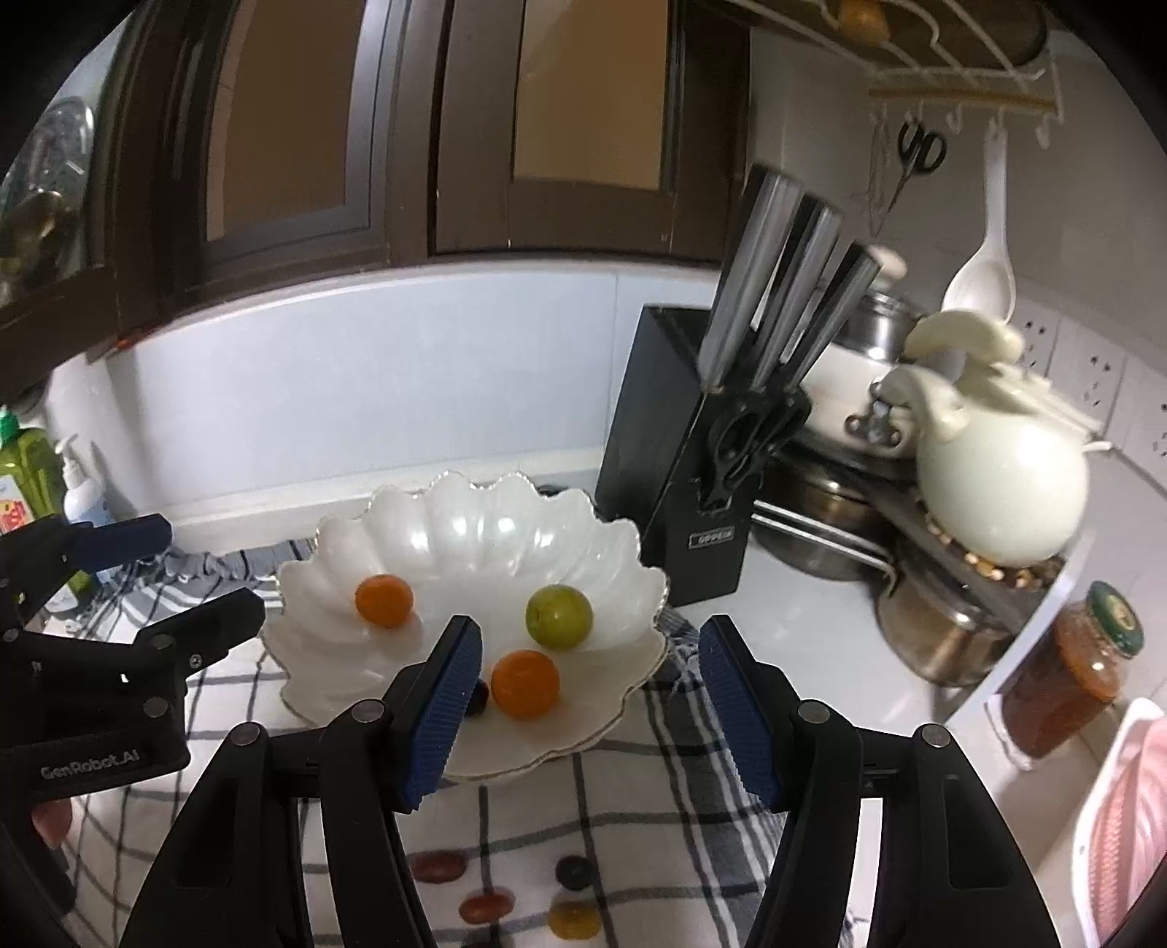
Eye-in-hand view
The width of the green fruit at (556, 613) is 48 mm.
